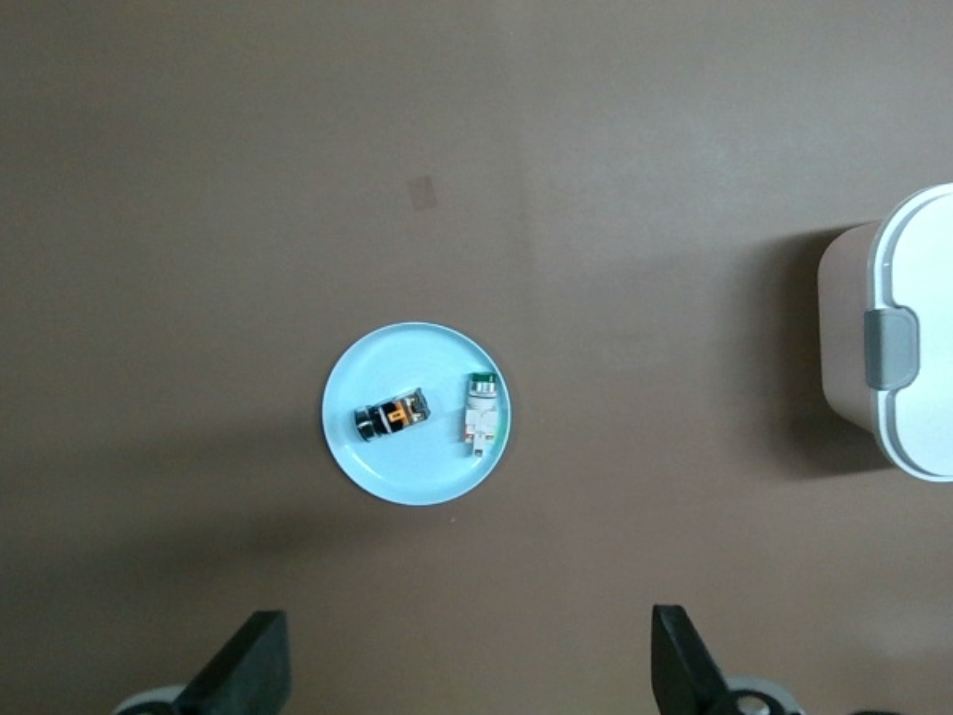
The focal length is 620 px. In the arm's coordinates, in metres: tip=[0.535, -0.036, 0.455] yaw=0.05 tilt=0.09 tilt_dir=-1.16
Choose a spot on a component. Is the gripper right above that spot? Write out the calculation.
Component: pixel (389, 417)
Where the gripper would land: (487, 370)
Offset right in the picture: about -0.094 m
Offset up in the picture: about -0.039 m
Picture right, in the arm's axes = (cos(yaw), sin(yaw)) = (cos(0.05), sin(0.05)) = (0.999, 0.050)
Picture up, in the arm's axes = (-sin(yaw), cos(yaw)) = (-0.050, 0.999)
Move = offset right * picture right + offset up * picture up = -0.094 * (0.999, 0.050) + (-0.039) * (-0.050, 0.999) = (-0.092, -0.044) m
Goal = tip + move = (0.535, -0.036) + (-0.092, -0.044) = (0.443, -0.080) m
Length of the move = sqrt((-0.092)^2 + (-0.044)^2) = 0.102 m
Lined up (within 0.02 m)? 0.102 >= 0.02, so no
